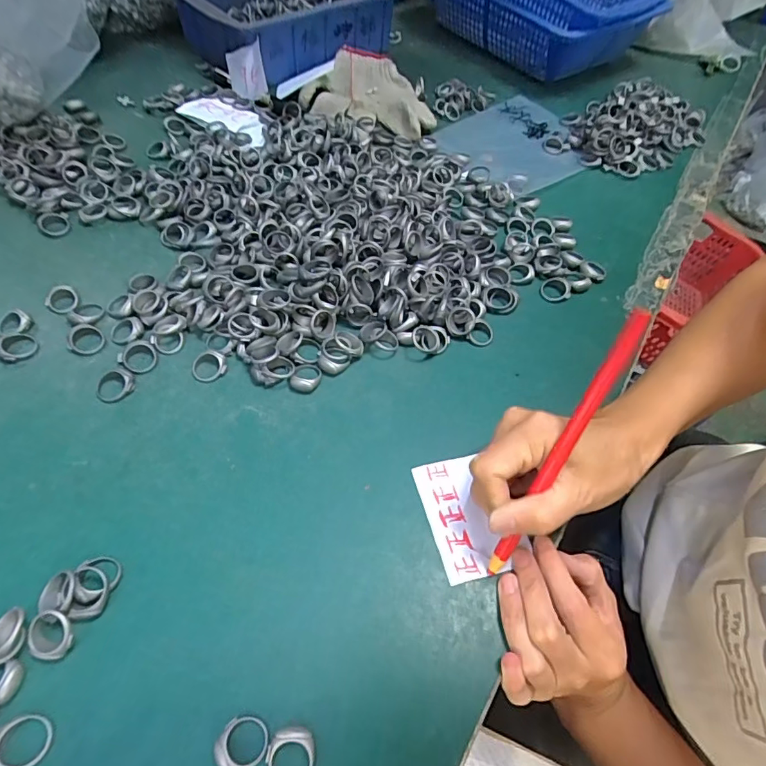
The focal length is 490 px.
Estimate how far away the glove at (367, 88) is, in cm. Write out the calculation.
Edge pixels: (300, 90), (436, 126)
Actual size ~ 16.9 cm
Size in the image = sqrt((436 - 300)**2 + (126 - 90)**2) = 141 px
Distance from the camera = focal length * actual size / size in the image = 490 * 16.9 / 141 = 58.7 cm
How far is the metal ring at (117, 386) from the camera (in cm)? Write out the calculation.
Edge pixels: (97, 386), (135, 386)
Actual size ~ 2.6 cm
Size in the image = 135 - 97 = 38 px
Distance from the camera = focal length * actual size / size in the image = 490 * 2.6 / 38 = 33.5 cm
